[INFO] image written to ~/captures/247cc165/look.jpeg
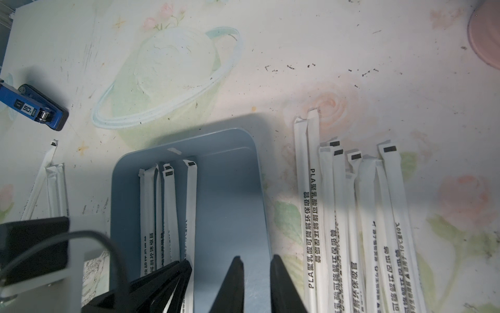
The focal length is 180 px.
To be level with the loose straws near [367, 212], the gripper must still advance 7.3 cm.
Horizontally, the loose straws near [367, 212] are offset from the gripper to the right.
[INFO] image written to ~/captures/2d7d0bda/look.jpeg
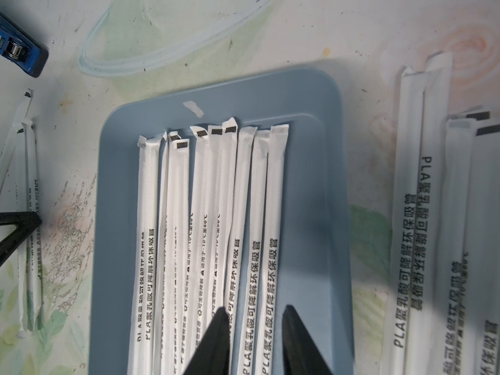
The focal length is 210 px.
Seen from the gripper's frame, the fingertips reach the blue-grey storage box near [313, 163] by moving 4.7 cm right, 3.6 cm up and 8.6 cm forward.
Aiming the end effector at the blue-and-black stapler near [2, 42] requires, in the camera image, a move up.
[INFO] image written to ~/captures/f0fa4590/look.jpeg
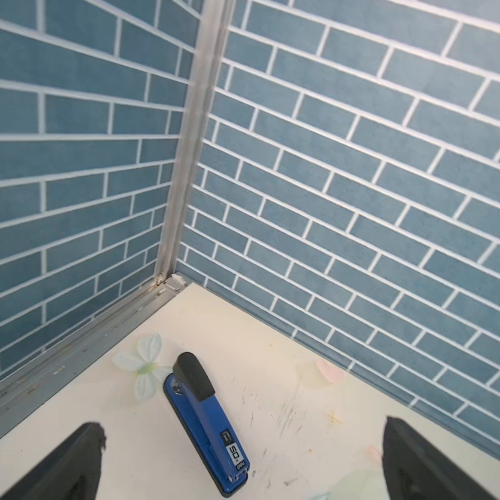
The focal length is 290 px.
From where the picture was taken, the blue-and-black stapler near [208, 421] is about 33.3 cm away.
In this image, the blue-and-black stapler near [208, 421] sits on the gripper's left.
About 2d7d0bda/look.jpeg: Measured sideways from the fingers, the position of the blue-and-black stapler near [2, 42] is 29.1 cm left.
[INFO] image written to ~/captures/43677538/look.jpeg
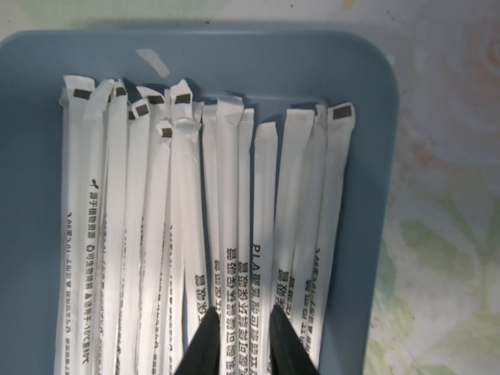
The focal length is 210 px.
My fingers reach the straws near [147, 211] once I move 5.4 cm left, 2.2 cm up and 4.5 cm forward.
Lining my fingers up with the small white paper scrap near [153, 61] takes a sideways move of 4.3 cm left.
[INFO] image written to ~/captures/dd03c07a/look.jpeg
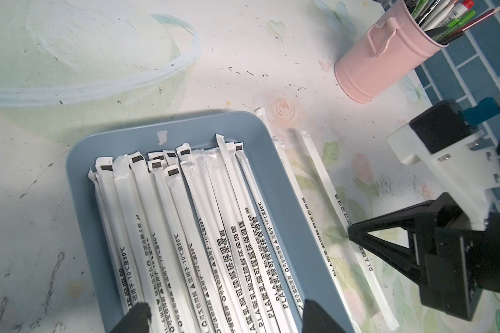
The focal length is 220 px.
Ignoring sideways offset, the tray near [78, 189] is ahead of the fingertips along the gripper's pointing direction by 8.6 cm.
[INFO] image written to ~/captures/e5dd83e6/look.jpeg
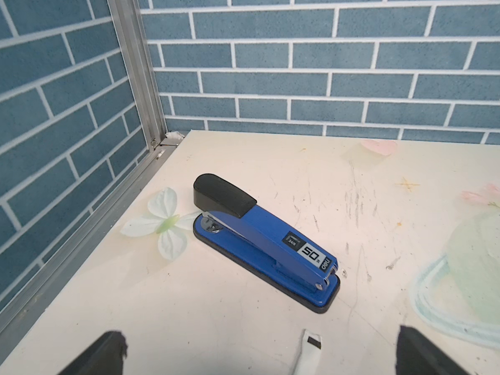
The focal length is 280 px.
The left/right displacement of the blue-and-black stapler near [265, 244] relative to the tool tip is 0.6 cm right.
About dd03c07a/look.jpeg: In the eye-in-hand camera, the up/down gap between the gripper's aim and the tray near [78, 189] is 0.7 cm up.
